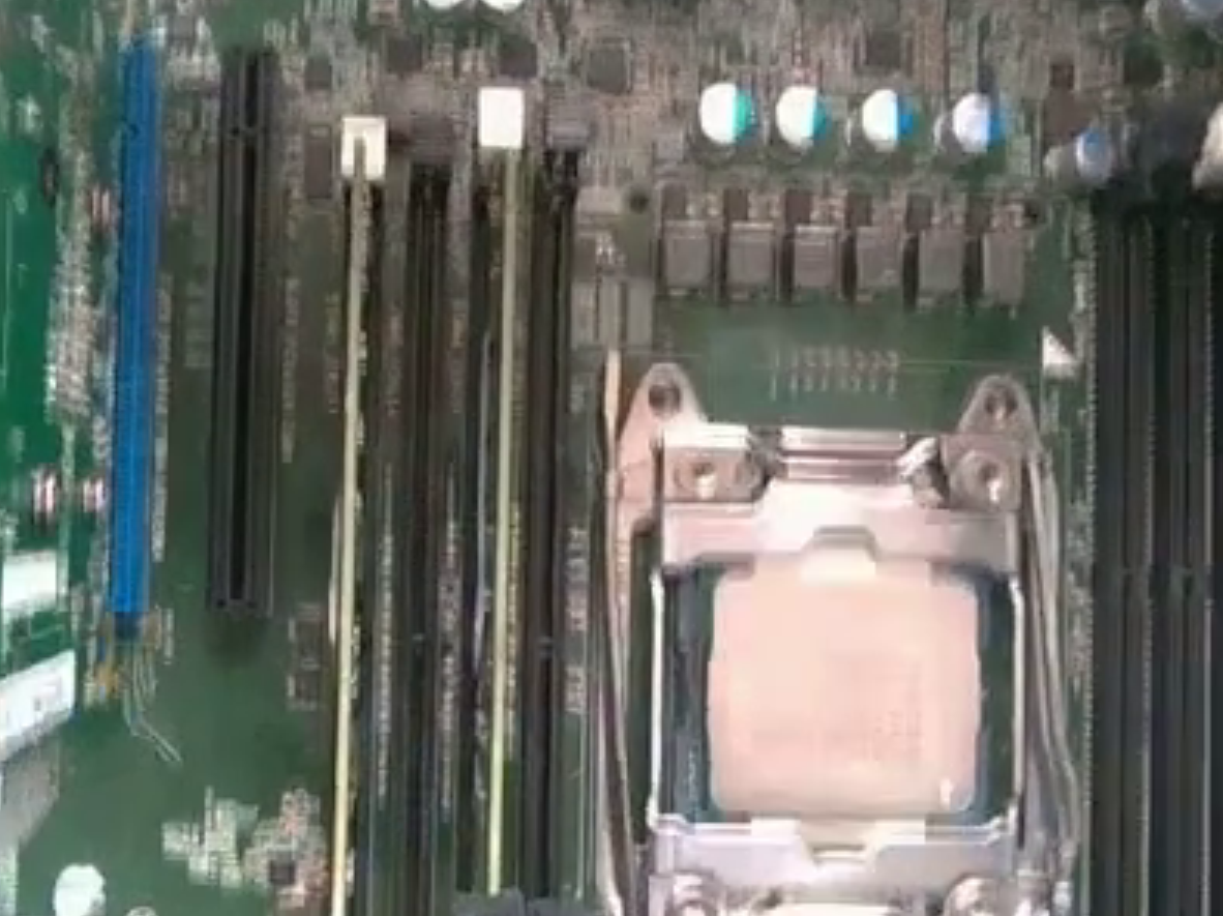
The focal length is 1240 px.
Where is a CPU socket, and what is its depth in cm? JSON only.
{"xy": [836, 749], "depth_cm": 19.4}
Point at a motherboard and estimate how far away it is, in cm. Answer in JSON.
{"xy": [324, 352], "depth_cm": 20.0}
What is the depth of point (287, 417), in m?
0.200
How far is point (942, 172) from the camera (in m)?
0.203
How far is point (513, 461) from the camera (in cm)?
19.8
